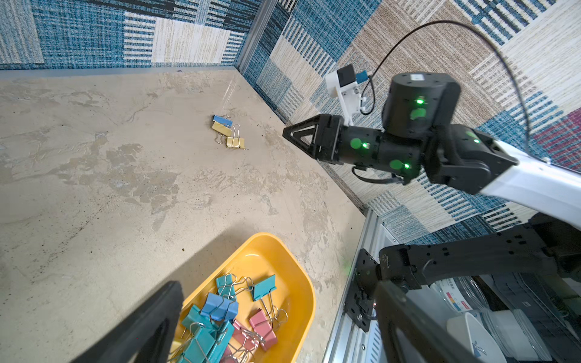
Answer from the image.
how far forward along the tool axis is the teal clip at (265, 286) relative to the finger tips
a. 183 mm
b. 103 mm
Answer:
a.
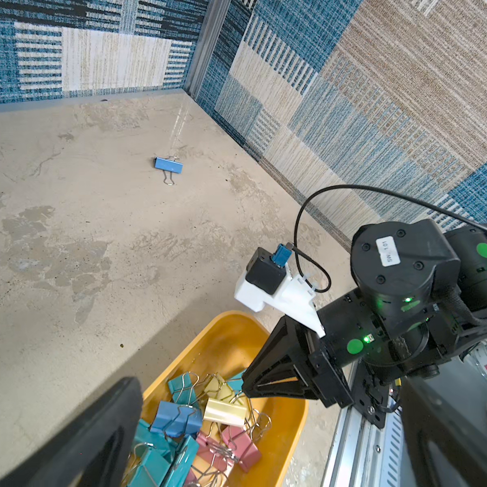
how far forward along the tool axis is the yellow clip at (225, 413) relative to the finger tips
a. 127 mm
b. 70 mm
Answer:
a.
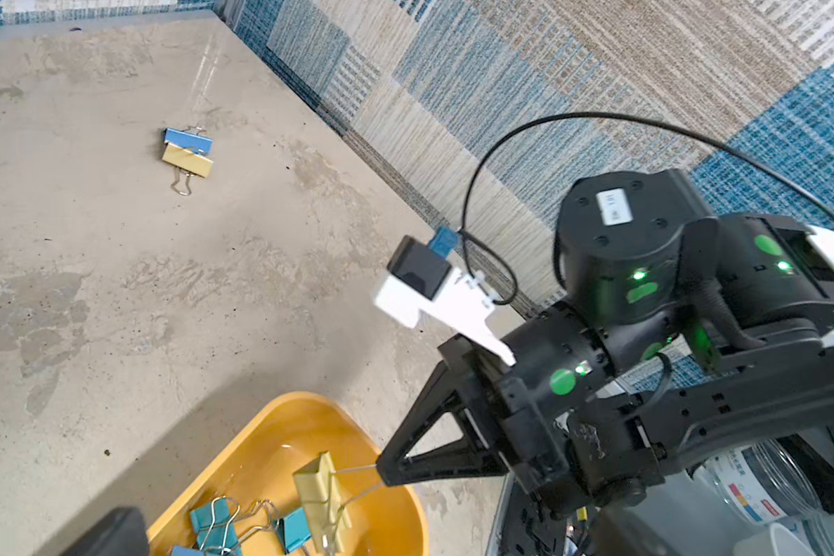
how far forward along the tool axis is the yellow clip at (315, 476) relative to the finger tips
a. 98 mm
b. 179 mm
c. 29 mm
d. 54 mm
Answer:
b.
